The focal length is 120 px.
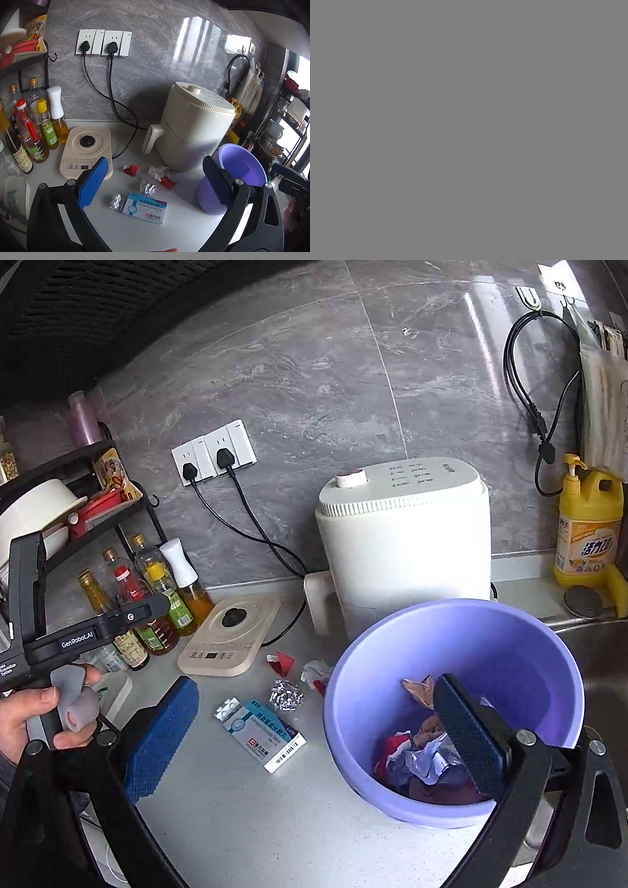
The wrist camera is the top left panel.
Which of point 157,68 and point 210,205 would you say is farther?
point 157,68

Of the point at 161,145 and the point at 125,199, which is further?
the point at 161,145

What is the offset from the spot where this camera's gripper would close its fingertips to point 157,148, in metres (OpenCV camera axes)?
(0.011, 0.056, 0.308)

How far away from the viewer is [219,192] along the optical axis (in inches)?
2.80

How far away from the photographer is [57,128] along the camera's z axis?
0.317 meters

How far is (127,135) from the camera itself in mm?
488

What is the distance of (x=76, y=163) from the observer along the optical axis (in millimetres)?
285

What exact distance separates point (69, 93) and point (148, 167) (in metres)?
0.380

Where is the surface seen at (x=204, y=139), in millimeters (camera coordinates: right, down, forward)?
(139, 43, 308)

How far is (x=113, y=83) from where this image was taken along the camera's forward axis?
379 mm

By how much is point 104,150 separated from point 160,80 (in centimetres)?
31.6

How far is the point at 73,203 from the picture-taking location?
45 mm

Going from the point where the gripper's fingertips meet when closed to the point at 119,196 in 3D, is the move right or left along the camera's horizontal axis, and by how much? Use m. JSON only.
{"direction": "left", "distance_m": 0.089}

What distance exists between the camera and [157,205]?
0.254 metres

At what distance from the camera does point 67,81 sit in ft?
1.028

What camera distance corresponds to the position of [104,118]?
44.5cm

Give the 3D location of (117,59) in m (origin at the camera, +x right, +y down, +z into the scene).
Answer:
(-0.119, -0.209, 0.335)

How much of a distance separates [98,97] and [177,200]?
1.412ft

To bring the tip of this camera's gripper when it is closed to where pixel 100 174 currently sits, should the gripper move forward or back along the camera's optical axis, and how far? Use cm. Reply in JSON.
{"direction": "back", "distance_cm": 4.1}

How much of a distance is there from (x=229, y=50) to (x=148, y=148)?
567 millimetres

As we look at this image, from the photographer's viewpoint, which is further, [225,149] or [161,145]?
[161,145]

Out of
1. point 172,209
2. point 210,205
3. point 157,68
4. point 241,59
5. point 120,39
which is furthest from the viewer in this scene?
point 241,59

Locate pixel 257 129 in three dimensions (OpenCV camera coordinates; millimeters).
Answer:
(680, 39, 575)

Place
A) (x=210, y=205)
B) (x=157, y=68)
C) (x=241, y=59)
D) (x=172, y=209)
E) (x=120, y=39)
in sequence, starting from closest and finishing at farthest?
(x=210, y=205)
(x=172, y=209)
(x=120, y=39)
(x=157, y=68)
(x=241, y=59)

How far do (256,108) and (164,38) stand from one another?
0.706 metres

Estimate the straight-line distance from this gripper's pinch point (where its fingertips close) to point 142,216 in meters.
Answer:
0.209

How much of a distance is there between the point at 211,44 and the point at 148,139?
46.0 centimetres
